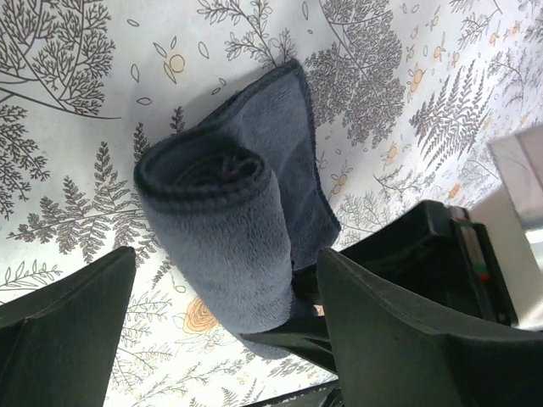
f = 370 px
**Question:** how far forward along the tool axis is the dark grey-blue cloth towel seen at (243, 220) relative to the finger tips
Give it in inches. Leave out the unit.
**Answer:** 0.5

